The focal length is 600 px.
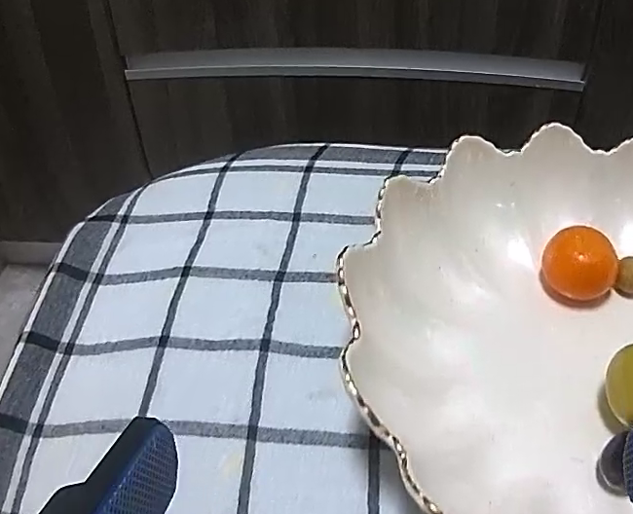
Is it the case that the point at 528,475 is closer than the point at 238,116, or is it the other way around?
the point at 528,475

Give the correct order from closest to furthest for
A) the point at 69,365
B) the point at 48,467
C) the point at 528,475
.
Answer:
1. the point at 528,475
2. the point at 48,467
3. the point at 69,365

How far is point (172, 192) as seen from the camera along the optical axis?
42.9 cm

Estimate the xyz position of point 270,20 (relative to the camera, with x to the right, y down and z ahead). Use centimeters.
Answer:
(-6.0, -27.8, 66.9)

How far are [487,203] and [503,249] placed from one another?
0.030m

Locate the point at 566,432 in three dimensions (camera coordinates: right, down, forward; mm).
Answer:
(123, 89, 271)

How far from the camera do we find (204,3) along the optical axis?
0.661 metres

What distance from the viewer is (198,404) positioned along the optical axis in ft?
0.998

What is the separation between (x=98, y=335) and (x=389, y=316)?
0.571 ft

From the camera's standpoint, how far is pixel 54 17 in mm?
686

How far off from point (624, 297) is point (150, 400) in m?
0.280

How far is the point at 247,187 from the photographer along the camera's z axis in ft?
1.403

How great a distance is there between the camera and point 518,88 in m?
0.680

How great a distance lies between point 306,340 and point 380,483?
9.4 cm

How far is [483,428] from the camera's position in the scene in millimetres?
278

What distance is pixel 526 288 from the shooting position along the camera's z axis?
338mm

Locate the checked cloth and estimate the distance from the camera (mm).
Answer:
(233, 338), 334 mm
